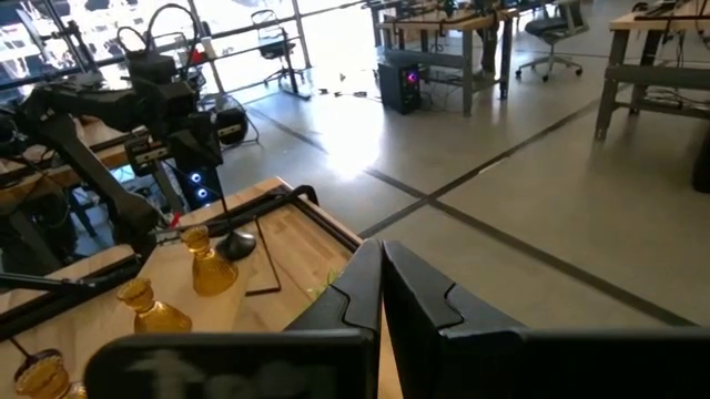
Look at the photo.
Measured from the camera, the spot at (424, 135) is 131.6 in away.
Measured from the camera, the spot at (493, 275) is 71.5 in away.
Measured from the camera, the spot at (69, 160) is 28.6 in away.
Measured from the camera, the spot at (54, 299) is 30.9 in away.
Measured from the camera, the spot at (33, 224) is 61.8 in away.
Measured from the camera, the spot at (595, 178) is 93.8 in away.
